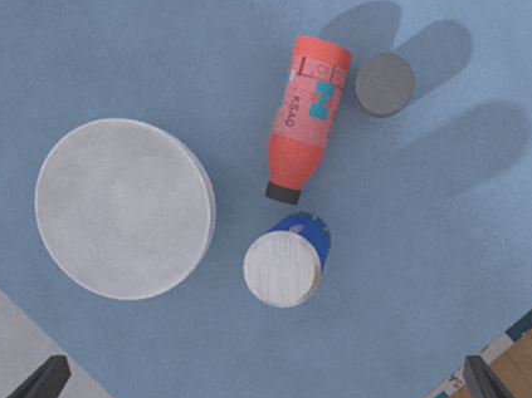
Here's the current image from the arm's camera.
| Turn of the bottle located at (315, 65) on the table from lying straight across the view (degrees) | 74 degrees |
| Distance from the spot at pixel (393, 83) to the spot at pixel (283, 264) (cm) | 17.4 cm |
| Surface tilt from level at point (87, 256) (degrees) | 72 degrees |
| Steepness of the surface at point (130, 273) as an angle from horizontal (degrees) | 65 degrees |
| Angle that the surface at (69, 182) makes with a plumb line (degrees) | 20 degrees |
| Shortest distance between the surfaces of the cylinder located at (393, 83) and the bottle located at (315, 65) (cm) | 0.9 cm |
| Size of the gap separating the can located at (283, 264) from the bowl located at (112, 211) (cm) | 4.3 cm |
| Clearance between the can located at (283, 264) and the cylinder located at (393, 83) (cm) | 10.1 cm |
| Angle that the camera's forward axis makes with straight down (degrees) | 11 degrees |
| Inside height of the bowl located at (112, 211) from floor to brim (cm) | 6.9 cm |
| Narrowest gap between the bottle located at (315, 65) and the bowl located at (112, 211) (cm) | 4.3 cm |
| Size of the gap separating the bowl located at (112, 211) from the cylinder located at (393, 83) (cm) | 13.8 cm |
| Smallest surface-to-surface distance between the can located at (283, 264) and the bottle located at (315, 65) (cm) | 0.8 cm |
